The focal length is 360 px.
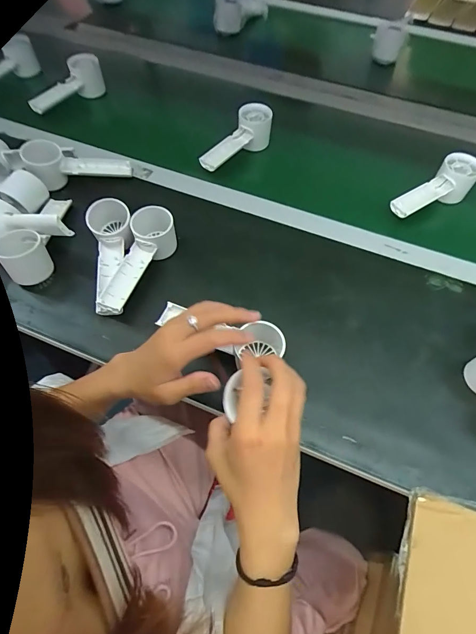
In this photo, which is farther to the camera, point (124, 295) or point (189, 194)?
point (189, 194)

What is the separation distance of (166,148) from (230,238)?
14.71 inches

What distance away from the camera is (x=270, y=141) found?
0.624m

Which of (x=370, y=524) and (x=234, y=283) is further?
(x=370, y=524)

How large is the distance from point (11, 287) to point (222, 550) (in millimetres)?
427

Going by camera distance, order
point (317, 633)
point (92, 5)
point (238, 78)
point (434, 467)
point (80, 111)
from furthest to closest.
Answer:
point (92, 5), point (238, 78), point (80, 111), point (317, 633), point (434, 467)

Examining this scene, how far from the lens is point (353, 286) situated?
0.487m

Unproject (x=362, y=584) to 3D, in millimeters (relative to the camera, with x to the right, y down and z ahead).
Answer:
(229, 491, 660)

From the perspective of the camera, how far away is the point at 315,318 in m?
0.481

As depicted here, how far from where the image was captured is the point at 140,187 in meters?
0.580

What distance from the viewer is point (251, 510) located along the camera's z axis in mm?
277

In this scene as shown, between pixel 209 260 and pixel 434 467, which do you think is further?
pixel 209 260

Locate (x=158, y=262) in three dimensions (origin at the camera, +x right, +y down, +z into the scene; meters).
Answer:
(-0.114, -0.079, 0.518)

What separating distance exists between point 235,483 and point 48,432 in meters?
0.143

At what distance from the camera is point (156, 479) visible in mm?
534

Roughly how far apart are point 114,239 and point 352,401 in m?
0.371

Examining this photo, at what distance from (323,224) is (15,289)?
1.460 ft

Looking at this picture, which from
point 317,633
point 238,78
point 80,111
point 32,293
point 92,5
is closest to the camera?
point 32,293

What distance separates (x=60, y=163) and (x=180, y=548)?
21.60 inches

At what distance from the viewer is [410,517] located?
0.894 feet

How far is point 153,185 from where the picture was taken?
0.582m

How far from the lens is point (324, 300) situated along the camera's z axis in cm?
48.6

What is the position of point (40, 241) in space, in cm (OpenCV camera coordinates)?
(-25.7, -9.8, 47.0)
